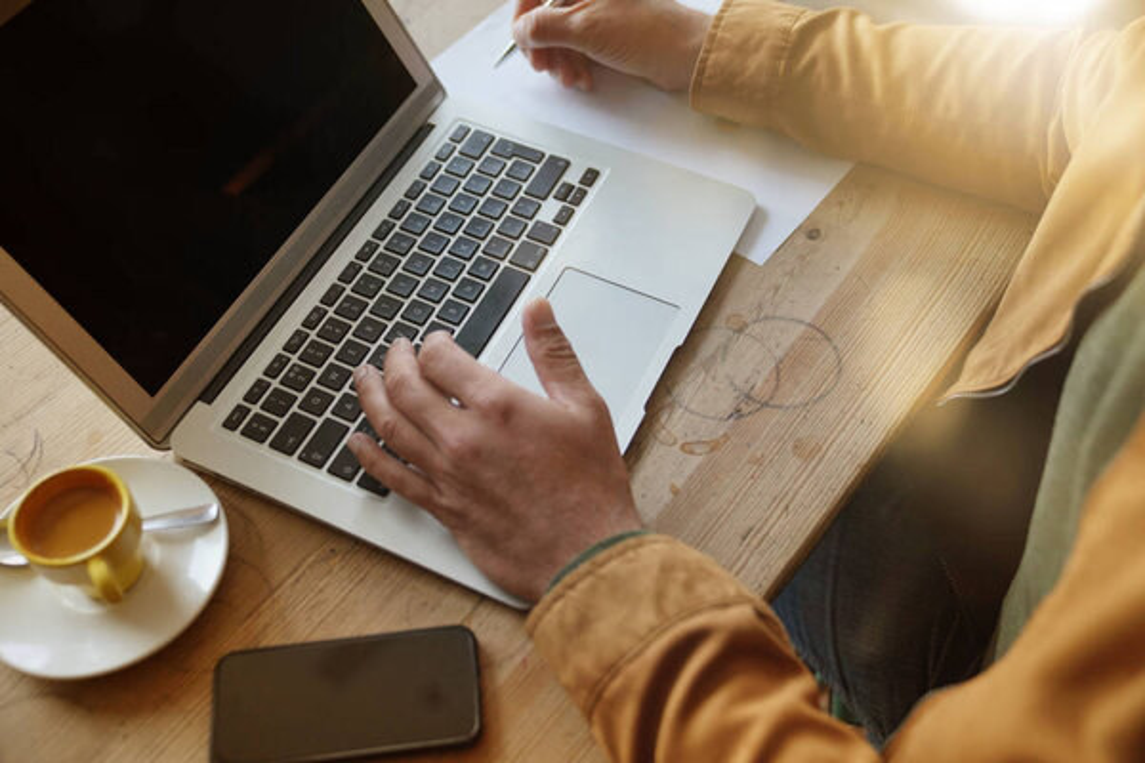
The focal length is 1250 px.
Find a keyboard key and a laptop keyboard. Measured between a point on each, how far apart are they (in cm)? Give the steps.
Keyboard key: pixel (491, 309), depth ~ 76.9 cm
Laptop keyboard: pixel (415, 288), depth ~ 78.0 cm
Offset across the image ~ 5.0 cm
Depth offset = 78.0 - 76.9 = 1.1 cm
Straight-line distance = sqrt(offset across the image**2 + depth offset**2) = sqrt(5.0**2 + 1.1**2) = 5.1 cm
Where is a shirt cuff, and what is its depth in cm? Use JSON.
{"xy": [624, 609], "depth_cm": 62.7}
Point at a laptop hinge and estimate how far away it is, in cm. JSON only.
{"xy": [313, 268], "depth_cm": 79.3}
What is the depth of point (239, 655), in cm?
66.4
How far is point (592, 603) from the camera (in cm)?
63.3
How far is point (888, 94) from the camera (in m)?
0.812
